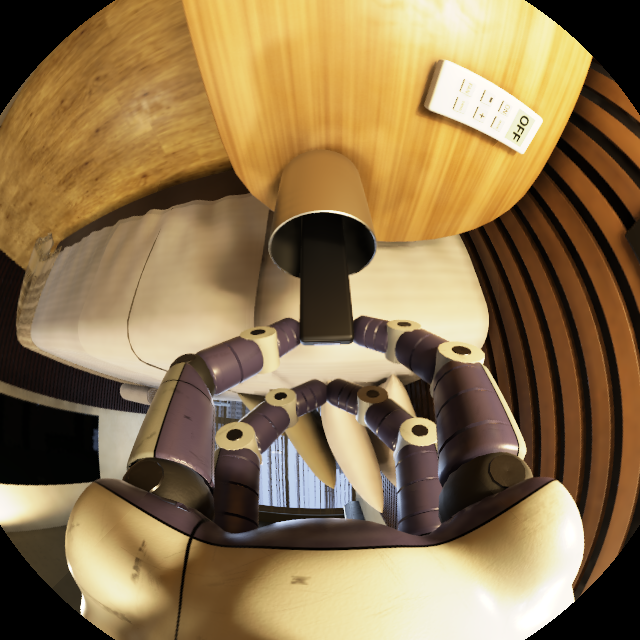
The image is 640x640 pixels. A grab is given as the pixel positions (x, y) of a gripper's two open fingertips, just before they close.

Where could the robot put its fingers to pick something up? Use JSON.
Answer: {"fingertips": [[473, 136], [499, 78]]}

